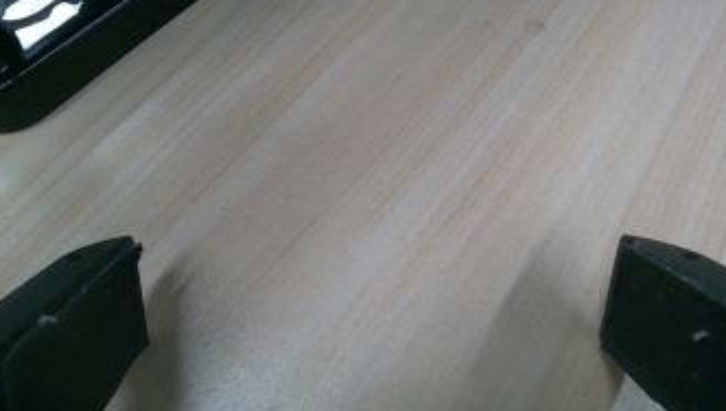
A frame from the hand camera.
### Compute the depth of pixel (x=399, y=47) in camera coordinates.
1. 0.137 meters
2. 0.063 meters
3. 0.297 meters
1.

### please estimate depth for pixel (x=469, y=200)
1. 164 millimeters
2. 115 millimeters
2.

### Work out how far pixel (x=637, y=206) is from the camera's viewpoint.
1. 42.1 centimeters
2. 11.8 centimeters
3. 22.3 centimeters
2.

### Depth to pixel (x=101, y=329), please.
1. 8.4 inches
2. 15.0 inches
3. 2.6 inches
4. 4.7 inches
3.

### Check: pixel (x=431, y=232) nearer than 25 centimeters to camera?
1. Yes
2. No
1.

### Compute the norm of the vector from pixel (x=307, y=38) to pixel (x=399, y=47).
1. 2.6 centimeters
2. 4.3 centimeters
1.

